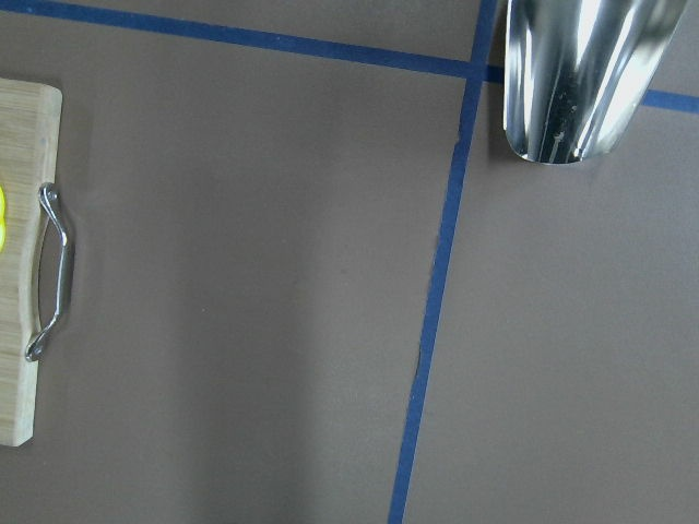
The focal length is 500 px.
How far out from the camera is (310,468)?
13.74 inches

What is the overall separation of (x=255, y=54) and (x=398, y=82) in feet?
0.303

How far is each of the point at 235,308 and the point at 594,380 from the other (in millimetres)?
244

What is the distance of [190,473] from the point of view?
35.2 centimetres

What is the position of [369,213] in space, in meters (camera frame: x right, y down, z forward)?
(0.012, -0.031, 0.328)

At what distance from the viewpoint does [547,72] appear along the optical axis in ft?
0.970

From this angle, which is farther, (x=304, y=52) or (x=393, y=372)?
(x=393, y=372)

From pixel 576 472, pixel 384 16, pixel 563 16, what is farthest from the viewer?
pixel 576 472

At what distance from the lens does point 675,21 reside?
284 millimetres

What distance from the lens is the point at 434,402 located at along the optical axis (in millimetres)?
341

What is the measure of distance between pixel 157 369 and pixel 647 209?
339 mm

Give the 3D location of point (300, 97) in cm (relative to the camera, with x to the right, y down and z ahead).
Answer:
(-3.2, -10.4, 32.2)

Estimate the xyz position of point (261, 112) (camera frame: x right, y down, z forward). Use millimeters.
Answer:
(-57, -94, 324)

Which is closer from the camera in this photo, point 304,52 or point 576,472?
point 304,52

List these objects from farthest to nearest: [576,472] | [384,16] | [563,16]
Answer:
1. [576,472]
2. [384,16]
3. [563,16]

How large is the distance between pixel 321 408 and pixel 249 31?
25.1 cm

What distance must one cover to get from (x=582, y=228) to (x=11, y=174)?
0.363m

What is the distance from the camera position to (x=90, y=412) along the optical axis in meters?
0.349

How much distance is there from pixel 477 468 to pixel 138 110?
0.328 meters

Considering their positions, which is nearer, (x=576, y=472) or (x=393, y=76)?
(x=393, y=76)

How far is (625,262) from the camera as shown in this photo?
0.326 metres

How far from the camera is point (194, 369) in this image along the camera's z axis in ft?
1.128

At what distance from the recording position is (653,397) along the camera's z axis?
1.101ft
